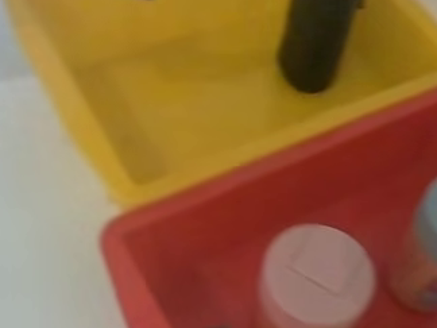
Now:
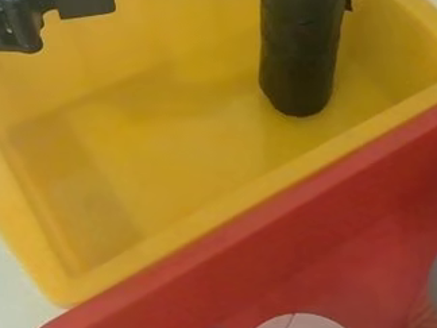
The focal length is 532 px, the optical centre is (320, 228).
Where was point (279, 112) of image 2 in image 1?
[290, 85]
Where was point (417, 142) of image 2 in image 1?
[409, 116]
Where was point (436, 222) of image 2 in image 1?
[414, 188]
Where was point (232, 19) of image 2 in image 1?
[256, 4]
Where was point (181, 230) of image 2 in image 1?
[224, 158]
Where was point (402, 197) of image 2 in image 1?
[390, 164]
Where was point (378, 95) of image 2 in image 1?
[373, 82]
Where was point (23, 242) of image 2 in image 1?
[96, 153]
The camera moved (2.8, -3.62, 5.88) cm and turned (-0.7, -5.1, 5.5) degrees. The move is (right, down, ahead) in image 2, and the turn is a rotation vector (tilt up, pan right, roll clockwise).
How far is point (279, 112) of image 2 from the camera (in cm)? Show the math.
In image 1: (290, 85)
Lens distortion: small
Without the rotation = (290, 85) rotated by (0.7, 5.1, -5.5) degrees = (323, 80)
Shift in x = 323 − 279 = 44 px
Pixels from centre = 323 − 320 = 3 px
Depth = (focal length × move right − pixels from centre × move ahead) ÷ shift = (532 × 2.8 − 3 × 5.88) ÷ 44 = (1489.6 − 17.64) ÷ 44 = 1471.96 ÷ 44 = 33.5 cm
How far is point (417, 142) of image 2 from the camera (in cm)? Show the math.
In image 1: (409, 116)
Lens distortion: small
Without the rotation = (409, 116) rotated by (0.7, 5.1, -5.5) degrees = (447, 97)
Shift in y = 97 − 142 = -45 px
Pixels from centre = 97 − 228 = -131 px
Depth = (focal length × move down − pixels from centre × move ahead) ÷ shift = (532 × (-3.62) − (-131) × 5.88) ÷ (-45) = (-1925.84 − (-770.28)) ÷ (-45) = -1155.56 ÷ (-45) = 25.7 cm
